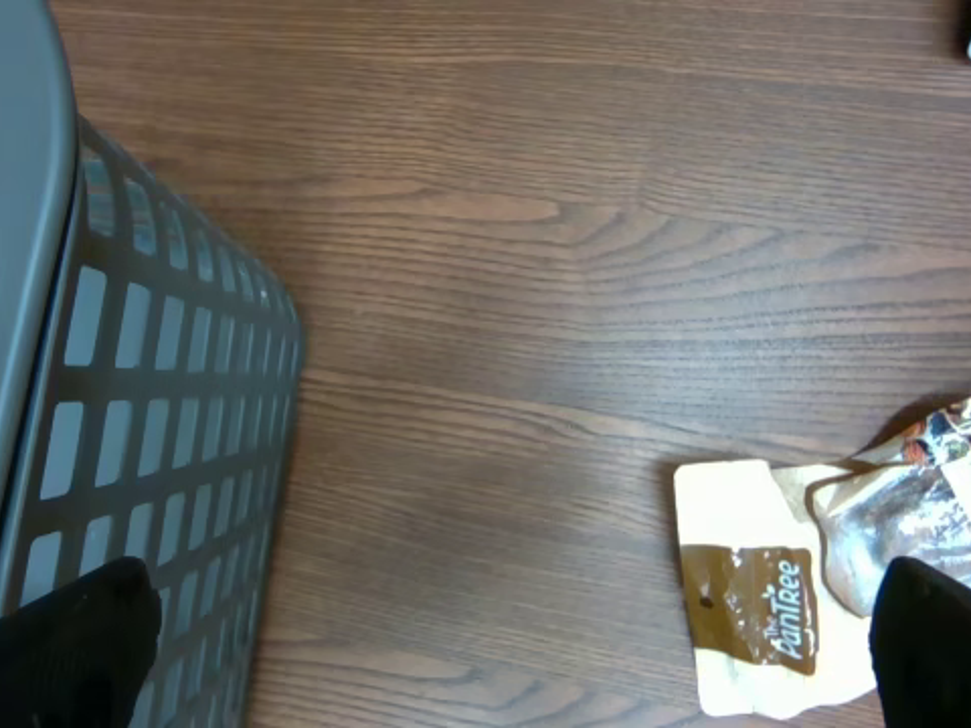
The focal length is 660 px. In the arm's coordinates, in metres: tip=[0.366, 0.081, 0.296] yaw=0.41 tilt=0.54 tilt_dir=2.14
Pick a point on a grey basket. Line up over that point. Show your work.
Grey basket: at (67, 356)
Going straight down, the gripper lands at: (527, 461)
Error right in the image: about -0.112 m
Error up in the image: about 0.041 m
Image right, in the arm's axes = (cos(yaw), sin(yaw)) = (cos(0.41), sin(0.41)) = (0.917, 0.399)
Image up, in the arm's axes = (-sin(yaw), cos(yaw)) = (-0.399, 0.917)
Move = error right * image right + error up * image up = -0.112 * (0.917, 0.399) + 0.041 * (-0.399, 0.917) = (-0.119, -0.007) m
Goal = tip + move = (0.366, 0.081) + (-0.119, -0.007) = (0.247, 0.074) m
Length of the move = sqrt((-0.119)^2 + (-0.007)^2) = 0.119 m
Lined up before moving (within 0.02 m)? 0.119 >= 0.02, so no
